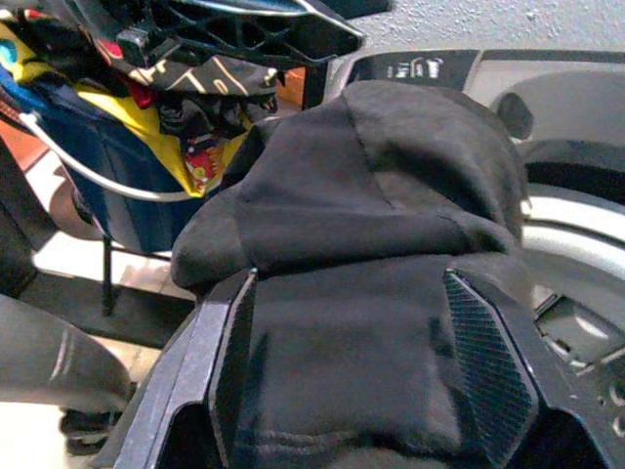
<question>what depth is pixel column 532, row 373 at
(Unit: inches) A rough figure will do. Leave out the unit.</question>
<answer>3</answer>
<question>Which of pixel column 175, row 106 or pixel column 253, row 55 is the shorter distance from the camera?</question>
<answer>pixel column 253, row 55</answer>
<question>Pixel column 454, row 396 is how far from the camera, in inches? A rough figure will do. Leave out the unit.</question>
<answer>4</answer>
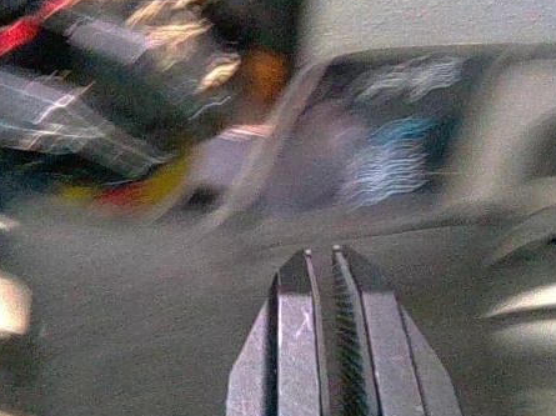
<question>what depth is pixel column 312, row 331 at
(Unit: inches) A rough figure will do. Leave out the unit.</question>
<answer>3</answer>
<question>Pixel column 301, row 339 is how far from the camera, in inches? A rough figure will do. Leave out the unit.</question>
<answer>3</answer>
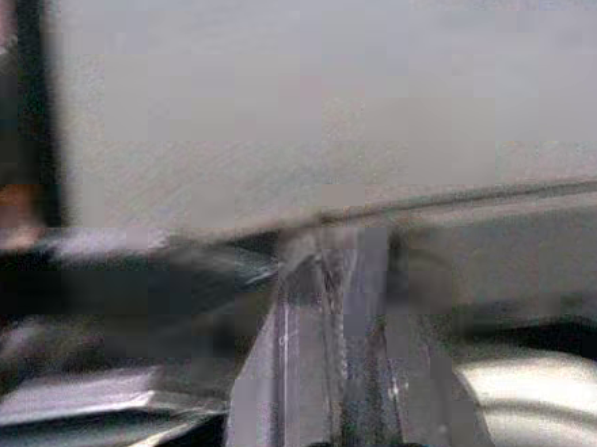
<question>what depth is pixel column 562, row 428 at
(Unit: inches) A rough figure will do. Leave out the unit.</question>
<answer>14</answer>
<question>Pixel column 380, row 176 is how far from the camera, in inches? A rough figure will do. Leave out the unit.</question>
<answer>18</answer>
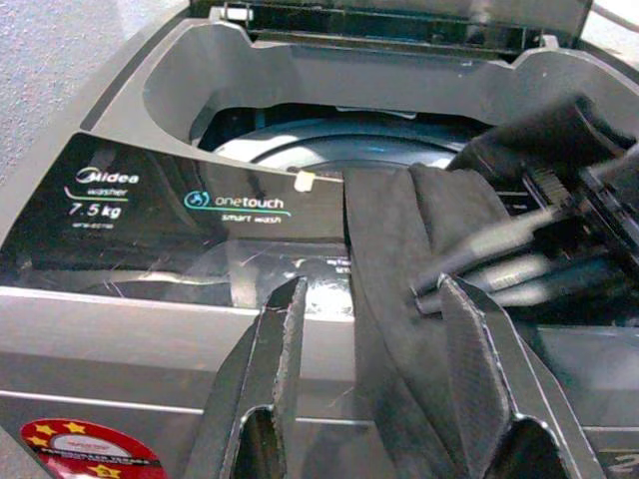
<question>what depth is pixel column 538, row 172 at
(Unit: inches) A rough figure will do. Leave out the unit.</question>
<answer>7</answer>
<question>Pixel column 207, row 59 is how far from the camera, in inches? A rough figure will do. Leave out the unit.</question>
<answer>15</answer>
